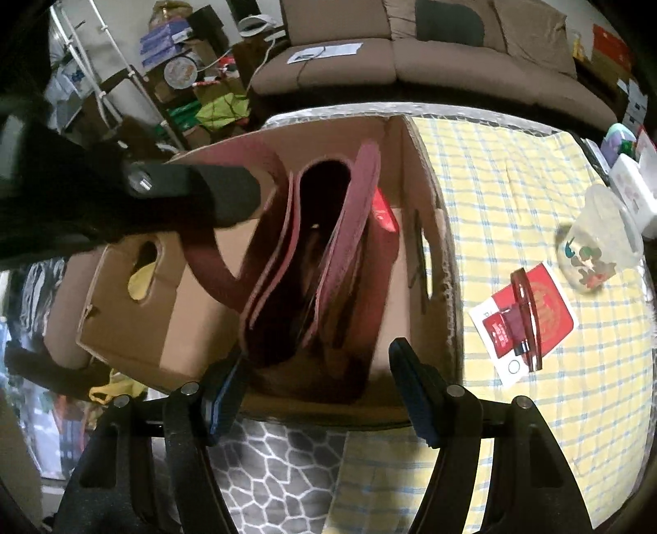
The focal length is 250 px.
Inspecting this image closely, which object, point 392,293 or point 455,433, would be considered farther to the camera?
point 392,293

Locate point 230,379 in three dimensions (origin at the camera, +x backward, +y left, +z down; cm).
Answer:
(-8.2, 3.4, 4.0)

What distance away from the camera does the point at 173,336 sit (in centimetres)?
29.3

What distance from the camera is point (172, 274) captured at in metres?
0.321

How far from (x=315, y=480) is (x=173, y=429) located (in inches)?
8.62

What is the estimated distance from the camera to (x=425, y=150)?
0.169 metres

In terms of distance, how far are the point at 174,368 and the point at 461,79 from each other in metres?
1.213

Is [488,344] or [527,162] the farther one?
[527,162]

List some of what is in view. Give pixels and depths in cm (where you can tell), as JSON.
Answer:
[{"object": "yellow-and-blue checked cloth", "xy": [513, 173], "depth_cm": 30.2}, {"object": "dark red leather bag", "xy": [312, 263]}, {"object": "flat red-and-white booklet", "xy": [553, 309]}, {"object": "clear plastic cup", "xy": [600, 242]}]

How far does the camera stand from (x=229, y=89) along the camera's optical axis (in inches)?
37.52

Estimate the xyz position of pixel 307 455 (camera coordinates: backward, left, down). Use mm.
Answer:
(-205, 16, 186)

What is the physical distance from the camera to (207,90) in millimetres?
961

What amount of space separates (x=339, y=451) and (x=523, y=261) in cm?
30.2

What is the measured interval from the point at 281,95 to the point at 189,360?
1042 mm

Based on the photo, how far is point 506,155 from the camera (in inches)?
12.73

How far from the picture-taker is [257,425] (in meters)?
0.229

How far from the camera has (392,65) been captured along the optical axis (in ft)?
2.254

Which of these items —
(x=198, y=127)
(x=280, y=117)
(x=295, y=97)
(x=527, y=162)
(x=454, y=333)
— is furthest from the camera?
(x=198, y=127)
